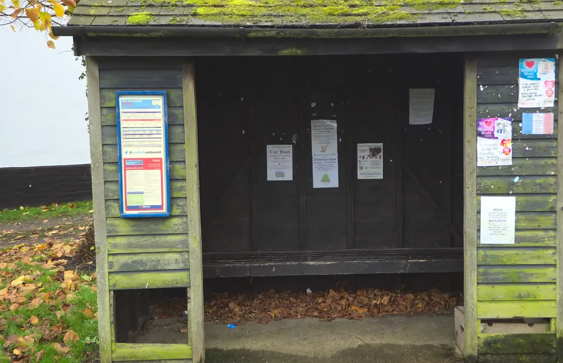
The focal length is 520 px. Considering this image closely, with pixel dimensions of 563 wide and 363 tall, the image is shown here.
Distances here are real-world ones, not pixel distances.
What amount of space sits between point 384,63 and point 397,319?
253 cm

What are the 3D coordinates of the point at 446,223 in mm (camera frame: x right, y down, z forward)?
(1691, 432, 5262)

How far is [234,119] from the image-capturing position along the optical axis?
530cm

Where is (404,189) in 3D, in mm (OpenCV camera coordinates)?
(1264, 78, 5289)

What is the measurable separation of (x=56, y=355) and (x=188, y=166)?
2.00 m

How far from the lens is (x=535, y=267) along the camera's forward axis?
3906 millimetres

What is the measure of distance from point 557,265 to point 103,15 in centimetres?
388

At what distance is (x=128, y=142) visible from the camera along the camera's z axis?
156 inches

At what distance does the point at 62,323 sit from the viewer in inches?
204

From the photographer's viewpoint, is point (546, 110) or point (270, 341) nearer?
point (546, 110)

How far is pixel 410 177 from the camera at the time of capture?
523 cm

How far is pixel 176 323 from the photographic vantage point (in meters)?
5.28

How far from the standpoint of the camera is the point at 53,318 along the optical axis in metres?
5.35

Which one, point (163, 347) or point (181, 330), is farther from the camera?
point (181, 330)

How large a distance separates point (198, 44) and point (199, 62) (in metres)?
1.30

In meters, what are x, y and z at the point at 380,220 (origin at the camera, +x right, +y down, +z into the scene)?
(1.02, 0.40, 5.34)

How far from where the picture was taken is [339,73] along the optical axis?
517cm

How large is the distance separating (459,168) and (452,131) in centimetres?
38

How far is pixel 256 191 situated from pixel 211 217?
520mm

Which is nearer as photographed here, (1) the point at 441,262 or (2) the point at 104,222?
(2) the point at 104,222

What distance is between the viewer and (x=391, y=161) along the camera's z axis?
525cm
